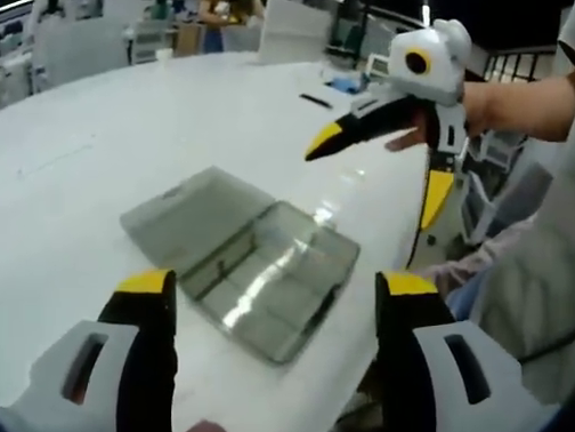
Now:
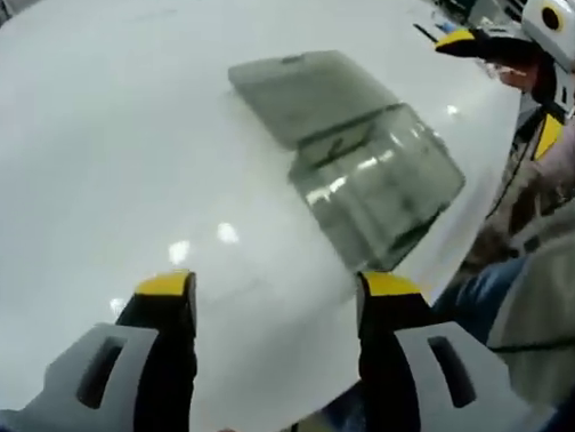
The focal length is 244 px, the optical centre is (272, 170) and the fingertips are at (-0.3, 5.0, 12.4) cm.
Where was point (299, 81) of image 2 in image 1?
[181, 210]
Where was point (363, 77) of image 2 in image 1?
[239, 187]
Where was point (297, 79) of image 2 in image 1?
[179, 208]
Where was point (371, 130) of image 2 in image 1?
[254, 239]
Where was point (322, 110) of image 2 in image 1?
[204, 234]
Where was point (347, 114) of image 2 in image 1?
[228, 231]
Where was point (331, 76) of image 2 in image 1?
[209, 195]
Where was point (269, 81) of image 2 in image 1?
[155, 219]
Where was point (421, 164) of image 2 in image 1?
[313, 249]
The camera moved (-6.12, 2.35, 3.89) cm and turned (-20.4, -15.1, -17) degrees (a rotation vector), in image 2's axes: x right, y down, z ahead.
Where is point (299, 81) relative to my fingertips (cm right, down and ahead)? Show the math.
In image 1: (181, 210)
Lens distortion: too large to triangulate
Depth by eye: about 26.9 cm
Right of the camera: about 3.1 cm
Down from the camera: about -10.3 cm
Offset = (right, down, depth) - fingertips = (3.1, -10.3, 26.9) - (-0.3, 5.0, 12.4) = (3.4, -15.3, 14.5) cm
Would the fingertips close on that exact spot? no
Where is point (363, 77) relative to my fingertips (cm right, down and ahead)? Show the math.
In image 1: (239, 187)
Lens distortion: too large to triangulate
Depth by eye: about 28.0 cm
Right of the camera: about 11.6 cm
Down from the camera: about -12.0 cm
Offset = (right, down, depth) - fingertips = (11.6, -12.0, 28.0) - (-0.3, 5.0, 12.4) = (11.9, -17.0, 15.6) cm
Would the fingertips close on that exact spot? no
